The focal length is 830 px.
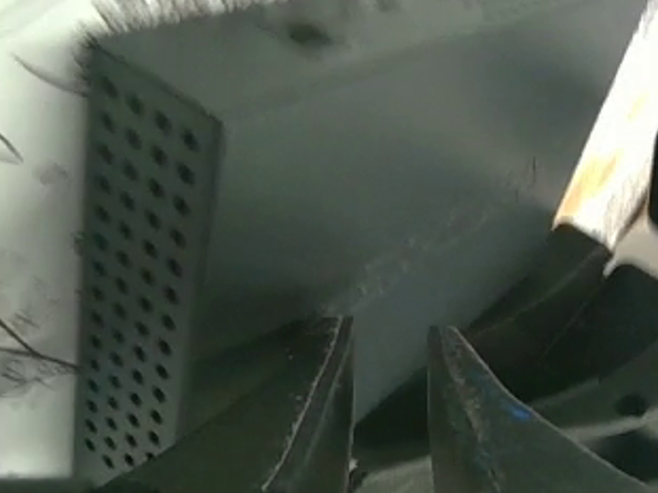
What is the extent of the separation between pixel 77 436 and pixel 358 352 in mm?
57

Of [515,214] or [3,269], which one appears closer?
[3,269]

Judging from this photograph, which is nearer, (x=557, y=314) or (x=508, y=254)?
(x=508, y=254)

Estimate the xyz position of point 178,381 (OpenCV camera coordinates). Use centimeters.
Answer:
(-2.1, 1.9, 12.2)

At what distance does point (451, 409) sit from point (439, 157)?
0.213 ft

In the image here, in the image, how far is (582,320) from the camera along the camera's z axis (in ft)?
0.860

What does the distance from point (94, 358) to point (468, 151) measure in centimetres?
8.0

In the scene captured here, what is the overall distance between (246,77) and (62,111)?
0.025 meters

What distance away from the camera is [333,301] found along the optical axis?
0.148 metres

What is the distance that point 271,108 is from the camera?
103 millimetres

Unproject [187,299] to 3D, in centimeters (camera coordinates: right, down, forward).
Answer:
(-1.9, 0.7, 11.3)

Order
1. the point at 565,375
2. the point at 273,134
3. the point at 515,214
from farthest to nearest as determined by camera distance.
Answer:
the point at 565,375
the point at 515,214
the point at 273,134

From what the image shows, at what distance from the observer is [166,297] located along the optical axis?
0.115 metres

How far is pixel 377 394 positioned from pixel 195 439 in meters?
0.115

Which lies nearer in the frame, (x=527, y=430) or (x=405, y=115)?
(x=527, y=430)

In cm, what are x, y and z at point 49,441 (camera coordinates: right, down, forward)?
(-4.8, 3.4, 14.9)

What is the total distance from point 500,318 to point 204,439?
6.65 inches

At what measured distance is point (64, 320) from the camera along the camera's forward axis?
135 millimetres

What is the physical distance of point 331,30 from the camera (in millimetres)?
126

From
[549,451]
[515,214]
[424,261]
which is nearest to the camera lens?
[549,451]

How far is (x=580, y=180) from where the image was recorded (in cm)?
36.8

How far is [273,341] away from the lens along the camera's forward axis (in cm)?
13.6

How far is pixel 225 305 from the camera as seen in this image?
11.7 cm
